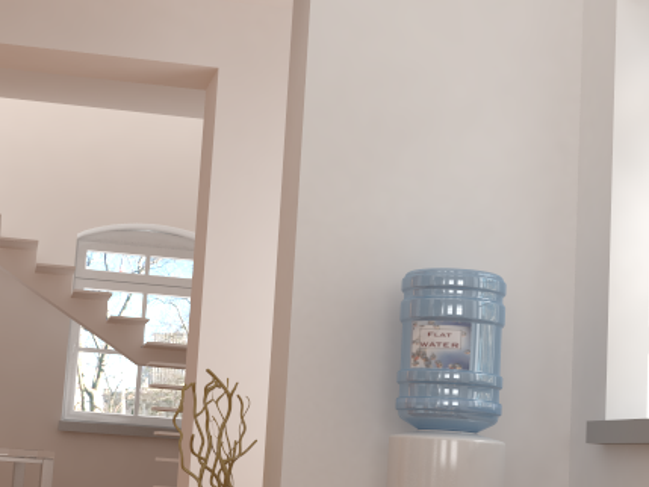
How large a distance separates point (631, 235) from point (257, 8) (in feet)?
11.1

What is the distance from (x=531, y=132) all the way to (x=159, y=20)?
9.77 feet

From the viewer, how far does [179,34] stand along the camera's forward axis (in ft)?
25.2

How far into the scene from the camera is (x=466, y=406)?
15.4ft

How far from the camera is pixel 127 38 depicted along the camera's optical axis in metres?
7.59

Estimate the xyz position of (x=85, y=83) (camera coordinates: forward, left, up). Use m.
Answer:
(9.61, 1.73, 1.16)

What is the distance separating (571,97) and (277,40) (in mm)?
2717

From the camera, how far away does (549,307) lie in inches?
209

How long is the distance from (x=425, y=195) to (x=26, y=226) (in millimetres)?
6618

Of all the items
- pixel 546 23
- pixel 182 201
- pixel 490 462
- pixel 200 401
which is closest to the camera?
pixel 490 462

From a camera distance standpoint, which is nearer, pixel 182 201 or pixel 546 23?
pixel 546 23

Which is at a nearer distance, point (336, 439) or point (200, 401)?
point (336, 439)

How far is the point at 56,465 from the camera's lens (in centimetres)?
1097

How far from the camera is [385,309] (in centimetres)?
515

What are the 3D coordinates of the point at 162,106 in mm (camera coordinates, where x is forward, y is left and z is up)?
(10139, 1230, 1040)

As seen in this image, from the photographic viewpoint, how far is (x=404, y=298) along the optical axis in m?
4.92

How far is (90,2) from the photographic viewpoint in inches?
298

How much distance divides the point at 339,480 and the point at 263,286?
105 inches

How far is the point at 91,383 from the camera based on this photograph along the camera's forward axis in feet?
43.3

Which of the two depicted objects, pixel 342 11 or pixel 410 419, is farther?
pixel 342 11

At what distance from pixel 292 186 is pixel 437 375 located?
1.01 metres

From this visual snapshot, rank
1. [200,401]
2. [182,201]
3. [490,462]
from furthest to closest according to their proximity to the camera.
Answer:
[182,201] → [200,401] → [490,462]

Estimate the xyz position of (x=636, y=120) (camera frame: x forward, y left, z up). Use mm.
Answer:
(5174, -1165, 462)
